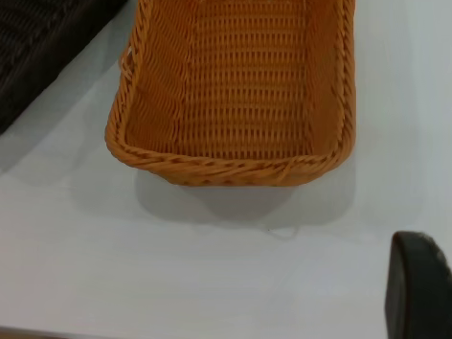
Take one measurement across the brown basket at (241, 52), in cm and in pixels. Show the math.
Physical size ≈ 19.1 cm
Edge pixels: (128, 43), (353, 45)
Size in pixels = √((353 − 128)² + (45 − 43)²) = 225 px
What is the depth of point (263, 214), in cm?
50.1
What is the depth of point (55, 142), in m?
0.55
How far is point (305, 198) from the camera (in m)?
0.51
